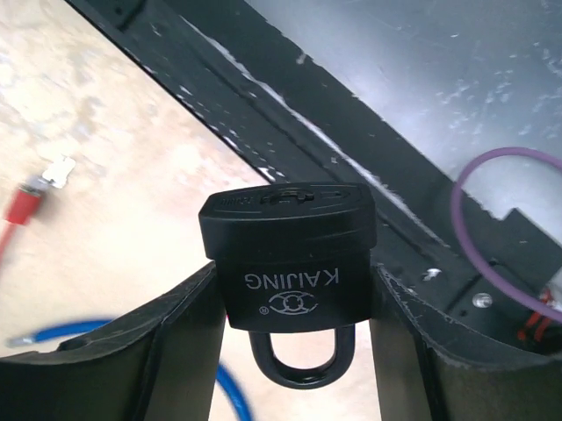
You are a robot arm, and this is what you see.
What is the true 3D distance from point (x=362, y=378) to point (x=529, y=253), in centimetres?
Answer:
18.7 cm
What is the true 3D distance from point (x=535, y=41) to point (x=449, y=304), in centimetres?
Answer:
24.8 cm
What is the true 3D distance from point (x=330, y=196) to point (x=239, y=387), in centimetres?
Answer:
29.8 cm
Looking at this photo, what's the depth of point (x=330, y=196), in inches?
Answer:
4.9 in
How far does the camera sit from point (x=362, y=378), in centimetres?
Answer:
34.0 cm
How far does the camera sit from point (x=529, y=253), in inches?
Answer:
12.2 in
